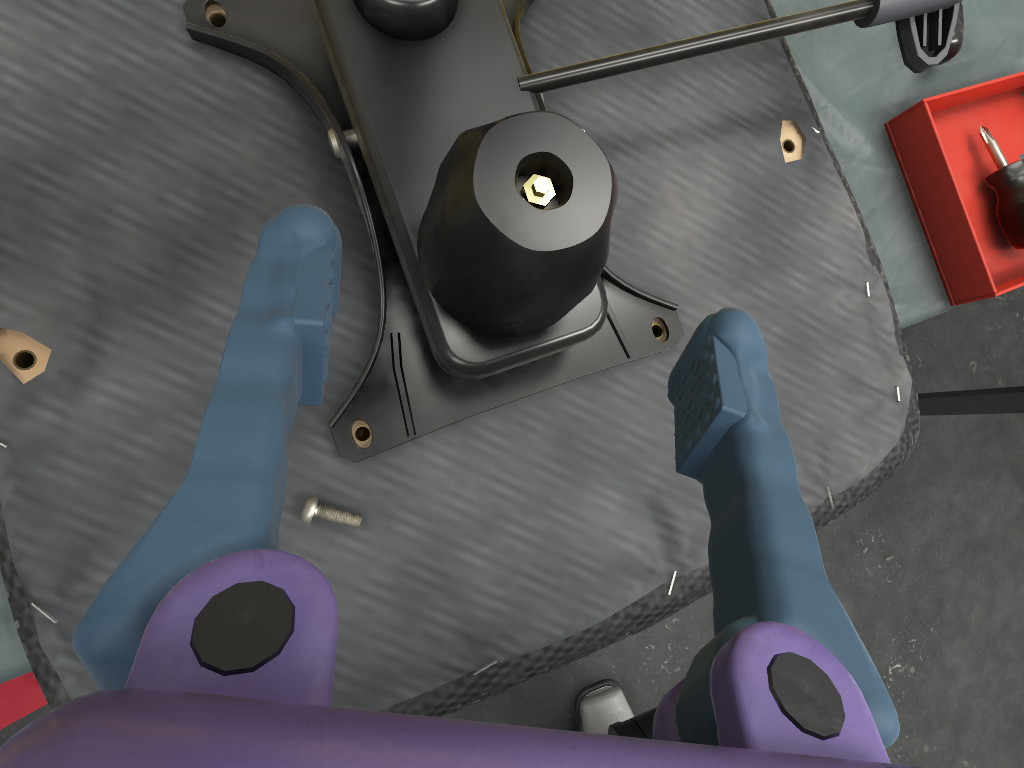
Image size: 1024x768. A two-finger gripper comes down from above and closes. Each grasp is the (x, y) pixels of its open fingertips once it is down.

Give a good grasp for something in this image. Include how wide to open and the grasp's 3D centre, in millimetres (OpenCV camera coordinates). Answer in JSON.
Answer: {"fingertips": [[321, 477], [329, 545]], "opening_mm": 29, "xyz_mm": [-80, 54, 223]}

